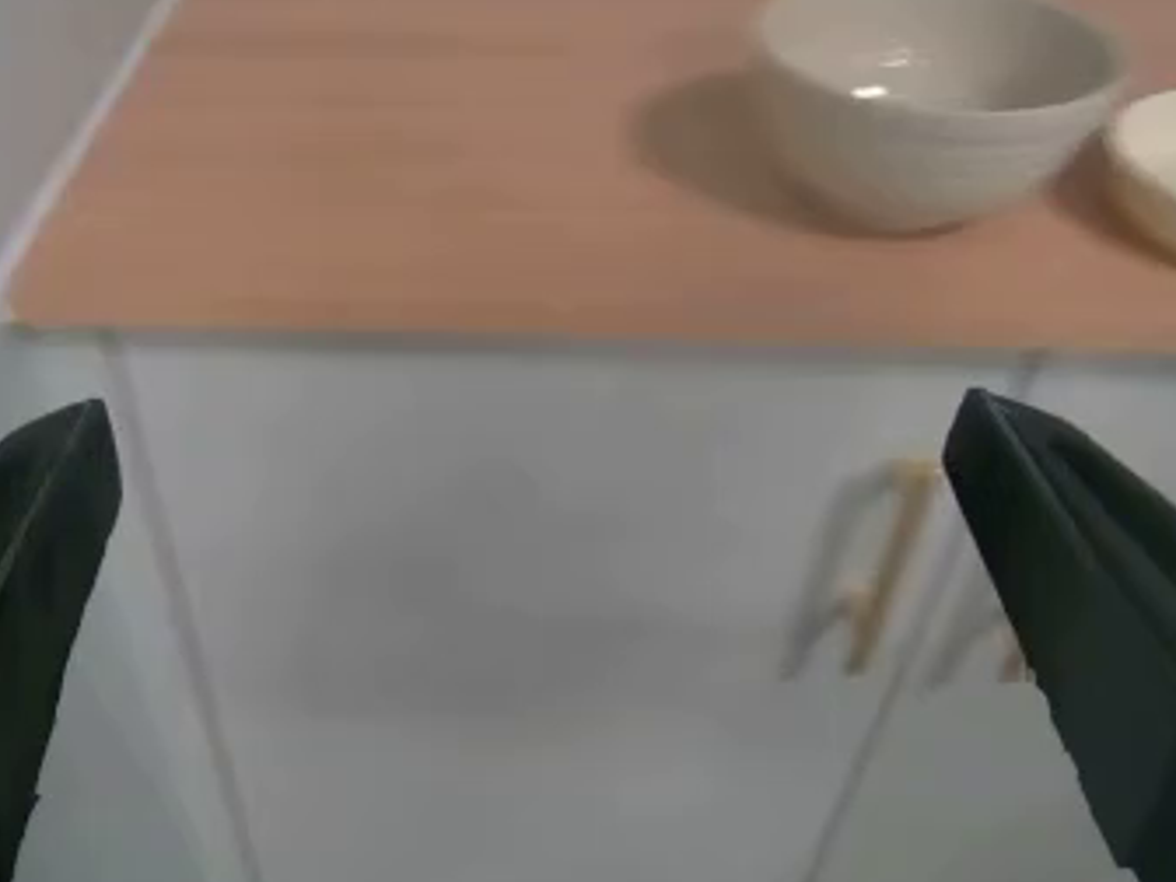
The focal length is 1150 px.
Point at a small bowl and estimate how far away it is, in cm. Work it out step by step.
Position in the image: (883, 134)
Endpoints: (761, 101), (1111, 101)
Size in pixels = 1111 − 761 = 350 px
Real size ≈ 11.6 cm
Depth = focal length × real size / size in pixels = 1150 × 11.6 / 350 = 38.1 cm
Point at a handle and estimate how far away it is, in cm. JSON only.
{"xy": [866, 607], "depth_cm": 51.4}
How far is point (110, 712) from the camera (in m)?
0.587
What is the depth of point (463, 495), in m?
0.486
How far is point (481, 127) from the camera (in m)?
0.503
